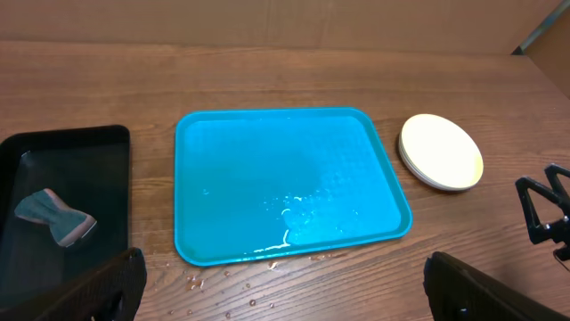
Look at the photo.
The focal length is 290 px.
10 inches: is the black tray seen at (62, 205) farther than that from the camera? Yes
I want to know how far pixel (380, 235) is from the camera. About 19.9 inches
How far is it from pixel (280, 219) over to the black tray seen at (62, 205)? About 13.2 inches
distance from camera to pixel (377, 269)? About 18.8 inches
